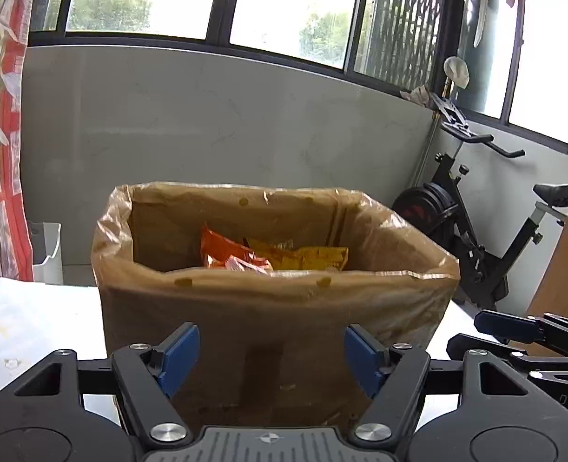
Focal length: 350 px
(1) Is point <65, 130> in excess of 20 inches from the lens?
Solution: Yep.
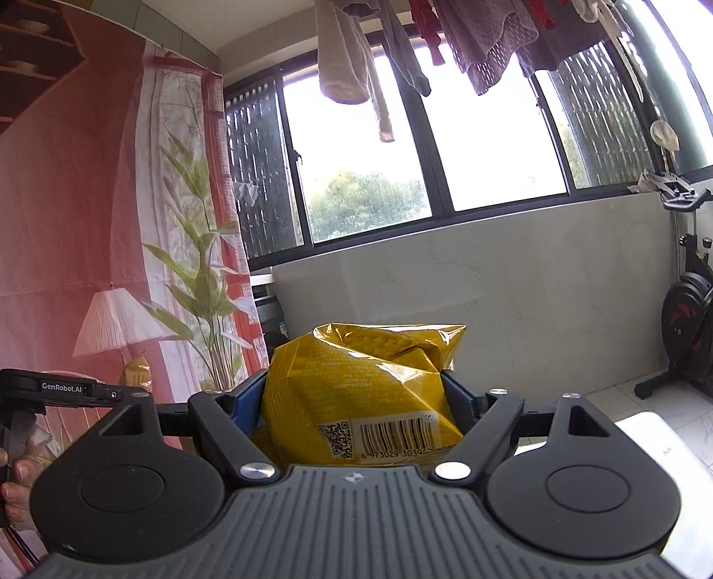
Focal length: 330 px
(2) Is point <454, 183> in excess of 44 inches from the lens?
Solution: Yep.
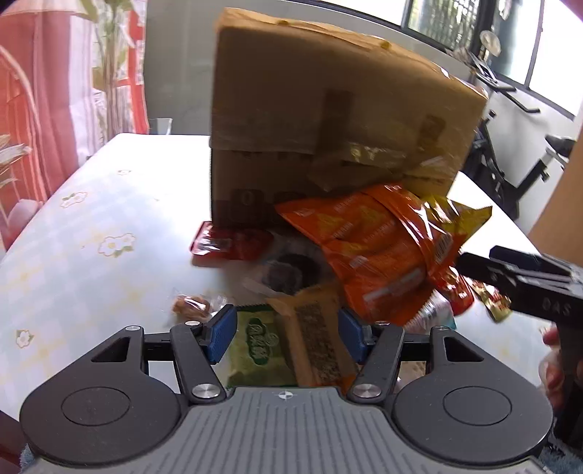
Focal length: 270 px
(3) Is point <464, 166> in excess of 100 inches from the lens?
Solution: Nope.
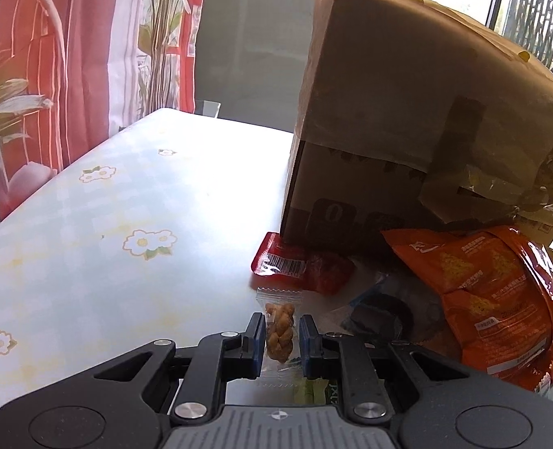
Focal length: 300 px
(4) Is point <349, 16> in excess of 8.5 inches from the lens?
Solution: Nope.
